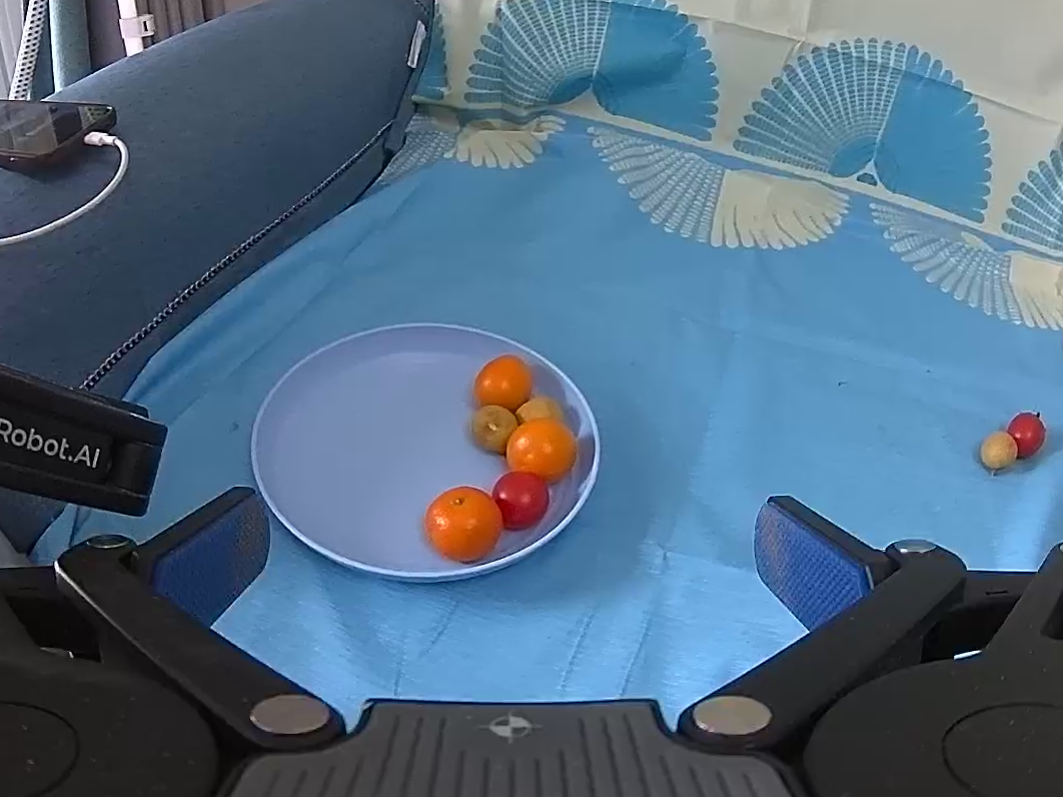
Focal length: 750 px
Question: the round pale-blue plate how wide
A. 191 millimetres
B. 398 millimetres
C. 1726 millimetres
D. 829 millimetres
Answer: A

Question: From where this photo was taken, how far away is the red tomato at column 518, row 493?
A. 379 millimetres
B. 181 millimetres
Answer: A

